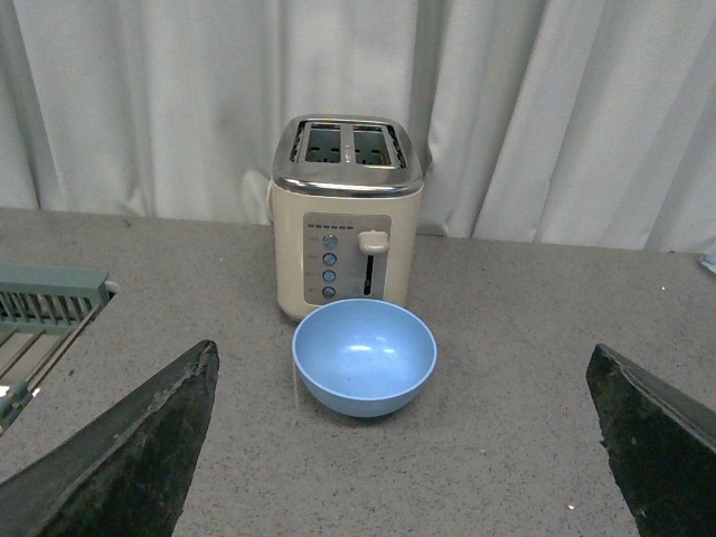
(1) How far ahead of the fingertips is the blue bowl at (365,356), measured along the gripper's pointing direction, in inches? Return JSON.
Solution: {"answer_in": 11.5}
